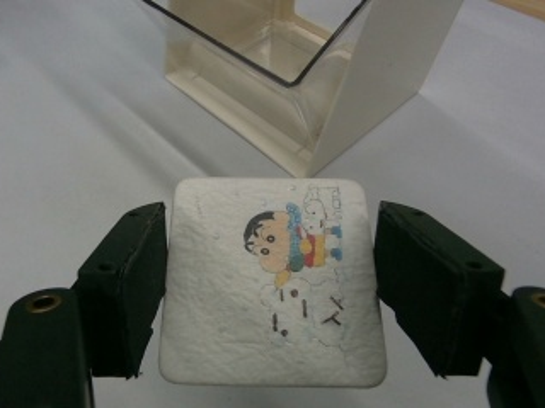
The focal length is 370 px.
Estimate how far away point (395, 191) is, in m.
0.214
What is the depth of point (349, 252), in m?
0.088
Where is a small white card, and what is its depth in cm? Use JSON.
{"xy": [271, 315], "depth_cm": 8.3}
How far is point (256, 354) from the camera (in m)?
0.080
